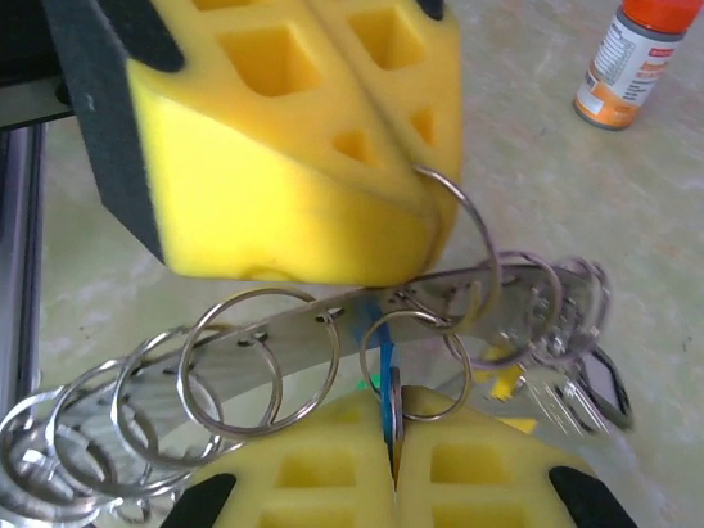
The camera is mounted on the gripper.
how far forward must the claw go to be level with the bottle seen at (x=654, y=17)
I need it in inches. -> 12.1
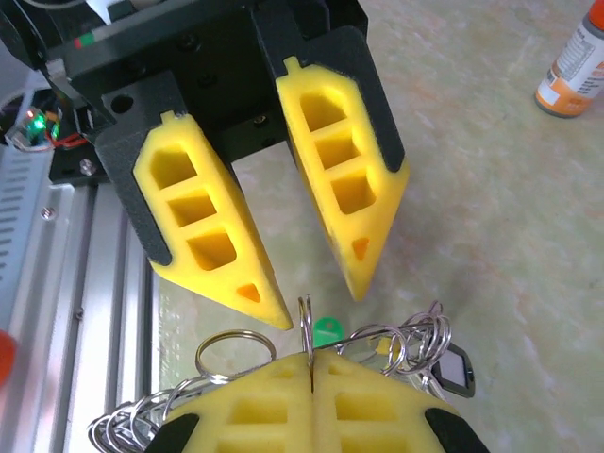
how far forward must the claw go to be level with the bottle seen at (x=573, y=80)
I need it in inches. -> 12.4
